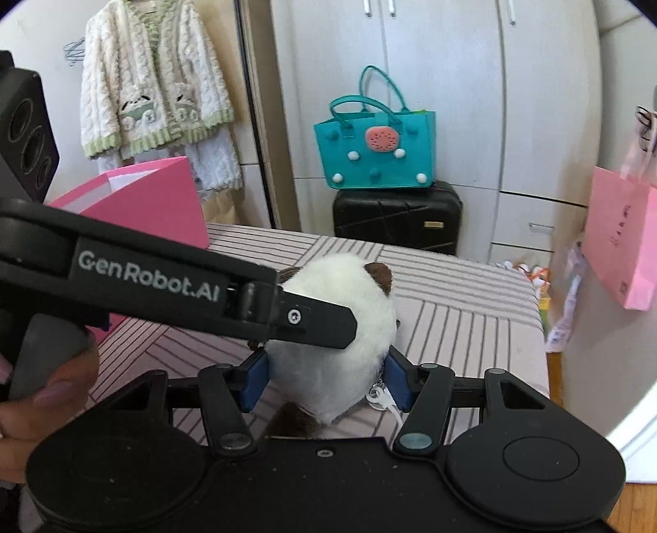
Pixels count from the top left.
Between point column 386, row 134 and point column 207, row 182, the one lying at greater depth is point column 207, row 182.
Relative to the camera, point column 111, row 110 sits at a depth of 0.65m.
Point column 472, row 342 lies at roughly 0.19m from the camera.
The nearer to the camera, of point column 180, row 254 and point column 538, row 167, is point column 180, row 254.
